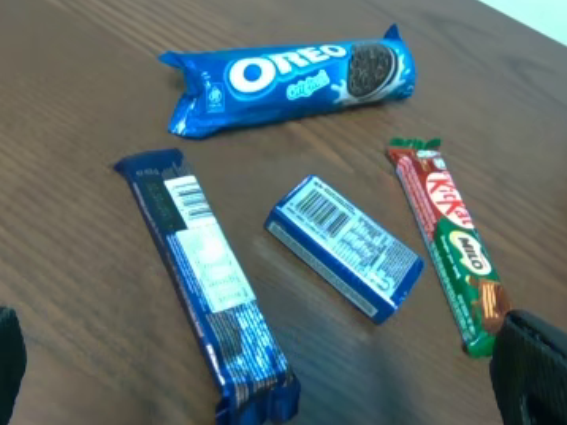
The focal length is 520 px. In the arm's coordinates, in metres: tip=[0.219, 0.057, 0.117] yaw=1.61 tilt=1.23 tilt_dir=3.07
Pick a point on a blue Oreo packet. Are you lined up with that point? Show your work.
Blue Oreo packet: at (266, 84)
Going straight down, the gripper lands: below the picture
Offset right in the picture ≈ 0.036 m
Offset up in the picture ≈ 0.195 m
Picture right, in the arm's axes = (cos(yaw), sin(yaw)) = (cos(1.61), sin(1.61)) = (-0.039, 0.999)
Picture up, in the arm's axes = (-sin(yaw), cos(yaw)) = (-0.999, -0.039)
Move = offset right × picture right + offset up × picture up = 0.036 × (-0.039, 0.999) + 0.195 × (-0.999, -0.039) = (-0.196, 0.028) m
New position = tip + move = (0.219, 0.057) + (-0.196, 0.028) = (0.023, 0.085) m
Length of the move = √((-0.196)² + 0.028²) = 0.198 m
Lined up (within 0.02 m)? 0.198 ≥ 0.02, so no
